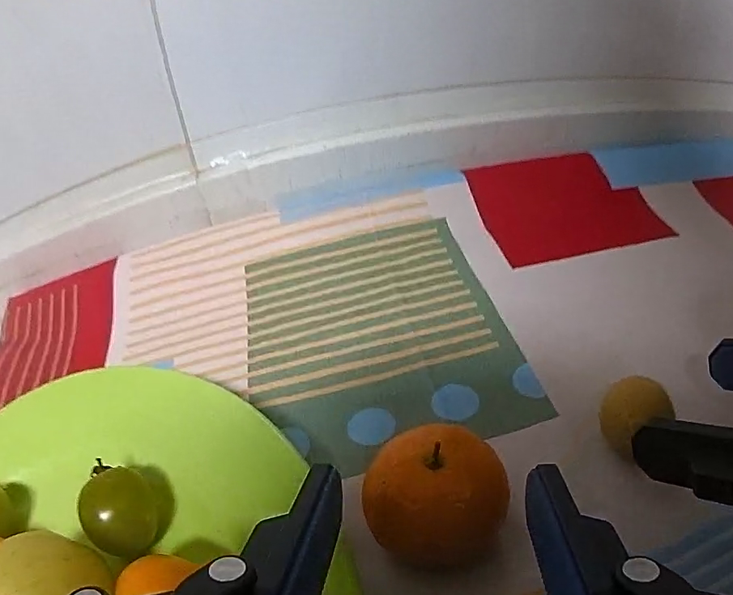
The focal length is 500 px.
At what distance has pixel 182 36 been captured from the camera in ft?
0.749

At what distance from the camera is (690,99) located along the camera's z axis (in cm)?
28.9

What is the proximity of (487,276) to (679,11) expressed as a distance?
25.0 cm

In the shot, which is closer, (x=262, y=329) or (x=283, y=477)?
(x=283, y=477)

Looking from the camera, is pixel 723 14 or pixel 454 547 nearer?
pixel 454 547

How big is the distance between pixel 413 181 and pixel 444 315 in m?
0.104

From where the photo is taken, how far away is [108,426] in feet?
0.565

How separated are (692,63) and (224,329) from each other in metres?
0.359

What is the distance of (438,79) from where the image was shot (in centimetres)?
27.3

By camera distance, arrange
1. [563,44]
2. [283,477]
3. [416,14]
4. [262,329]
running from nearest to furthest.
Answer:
[283,477] < [262,329] < [416,14] < [563,44]

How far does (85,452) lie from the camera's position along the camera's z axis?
0.169 m

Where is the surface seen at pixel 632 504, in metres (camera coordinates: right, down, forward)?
(0.082, 0.064, 0.130)

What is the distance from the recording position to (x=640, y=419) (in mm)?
133

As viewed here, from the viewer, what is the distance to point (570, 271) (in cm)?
22.2

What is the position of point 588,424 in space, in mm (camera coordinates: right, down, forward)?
(77, 44, 156)

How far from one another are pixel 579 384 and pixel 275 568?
13.6cm

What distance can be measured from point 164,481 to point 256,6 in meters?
0.228

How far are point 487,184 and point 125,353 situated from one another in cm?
21.2

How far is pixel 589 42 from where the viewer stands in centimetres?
26.6

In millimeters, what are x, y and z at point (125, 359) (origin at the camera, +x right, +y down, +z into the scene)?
(-118, 27, 222)

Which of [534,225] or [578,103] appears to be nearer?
[534,225]

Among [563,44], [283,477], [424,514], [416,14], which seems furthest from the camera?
[563,44]

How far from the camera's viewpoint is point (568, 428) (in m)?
0.157
